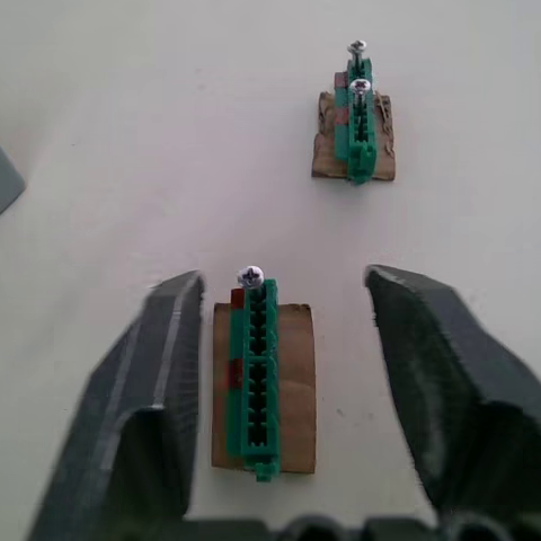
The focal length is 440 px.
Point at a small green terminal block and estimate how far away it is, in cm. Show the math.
Pixel: (355, 135)
Edge pixels: (356, 41), (356, 184)
Span in the image = 184 - 41 = 143 px
Real span ≈ 4.9 cm
Depth = focal length · real span / span in the image = 440 · 4.9 / 143 = 15.1 cm
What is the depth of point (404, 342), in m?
0.079
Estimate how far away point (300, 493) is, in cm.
10.6
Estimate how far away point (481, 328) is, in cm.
6.7
